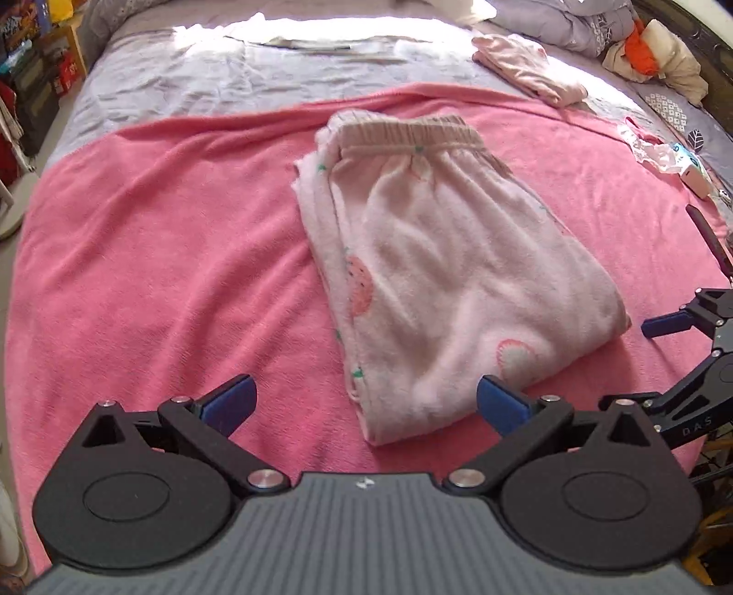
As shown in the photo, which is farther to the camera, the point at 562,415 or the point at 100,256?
the point at 100,256

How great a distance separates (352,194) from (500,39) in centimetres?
52.5

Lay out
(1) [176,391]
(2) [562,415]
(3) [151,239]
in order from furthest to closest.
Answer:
(3) [151,239] → (1) [176,391] → (2) [562,415]

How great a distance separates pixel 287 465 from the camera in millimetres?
146

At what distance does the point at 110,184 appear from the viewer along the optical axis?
189 millimetres

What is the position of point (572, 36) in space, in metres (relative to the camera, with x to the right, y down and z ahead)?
(0.648, -0.834, 0.706)

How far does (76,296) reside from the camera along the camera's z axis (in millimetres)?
150

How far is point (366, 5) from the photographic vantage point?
1.701 feet

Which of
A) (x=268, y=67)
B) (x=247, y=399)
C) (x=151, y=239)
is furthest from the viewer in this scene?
(x=268, y=67)

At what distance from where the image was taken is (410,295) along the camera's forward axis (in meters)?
0.18

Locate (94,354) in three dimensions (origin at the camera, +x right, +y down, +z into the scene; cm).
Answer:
(-14.7, 3.1, 13.8)

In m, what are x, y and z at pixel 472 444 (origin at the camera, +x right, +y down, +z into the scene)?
(0.054, 0.078, 0.164)

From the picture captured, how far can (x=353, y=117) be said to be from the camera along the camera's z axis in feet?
0.79

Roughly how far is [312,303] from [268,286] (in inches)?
1.06

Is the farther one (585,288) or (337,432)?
(585,288)

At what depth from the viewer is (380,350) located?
16.3 cm

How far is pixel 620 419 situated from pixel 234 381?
129 mm

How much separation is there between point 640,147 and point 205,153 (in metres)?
0.74

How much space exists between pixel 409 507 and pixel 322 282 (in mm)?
151

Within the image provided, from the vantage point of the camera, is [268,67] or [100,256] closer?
[100,256]

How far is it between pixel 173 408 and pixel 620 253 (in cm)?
38.7

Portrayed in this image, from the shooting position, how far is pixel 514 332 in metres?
0.18

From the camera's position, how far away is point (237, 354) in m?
0.17
